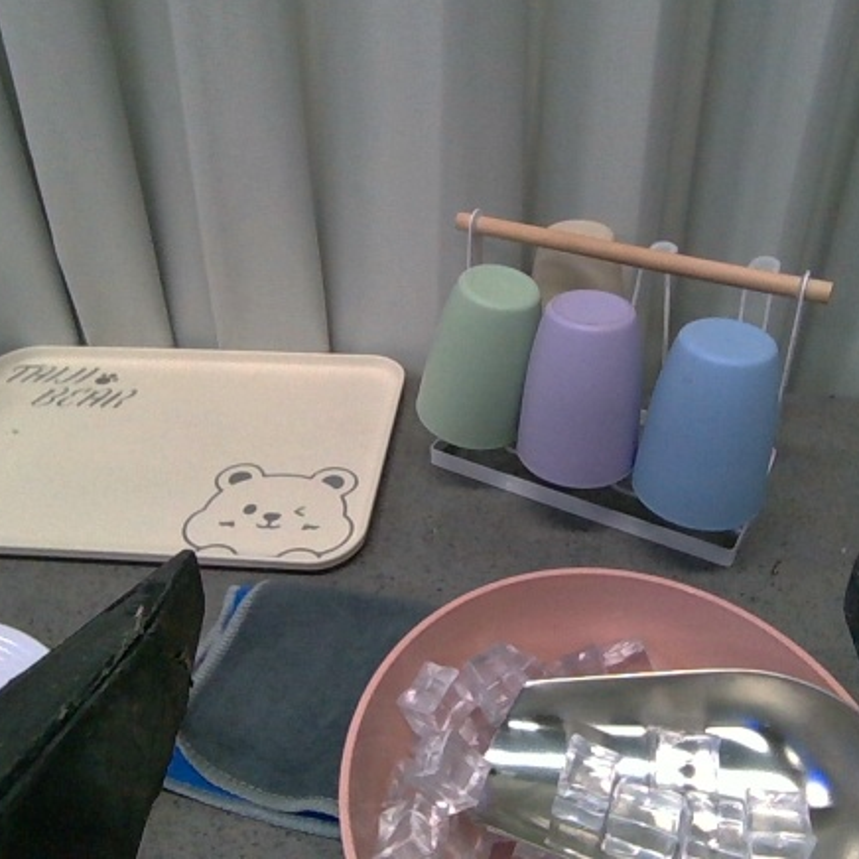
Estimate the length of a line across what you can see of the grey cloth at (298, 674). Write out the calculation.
True size ≈ 12.7 cm
Opposite edges: (252, 815), (328, 587)
Size in the image = √((328 − 252)² + (815 − 587)²) = 240 px
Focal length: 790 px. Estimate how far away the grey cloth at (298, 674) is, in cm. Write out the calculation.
Depth = focal length × true size ÷ size in the image = 790 × 12.7 ÷ 240 = 41.8 cm
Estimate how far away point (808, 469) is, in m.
0.593
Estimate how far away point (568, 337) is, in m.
0.448
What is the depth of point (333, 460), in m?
0.599
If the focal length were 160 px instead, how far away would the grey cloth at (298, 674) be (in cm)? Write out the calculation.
Depth = focal length × true size ÷ size in the image = 160 × 12.7 ÷ 240 = 8.5 cm
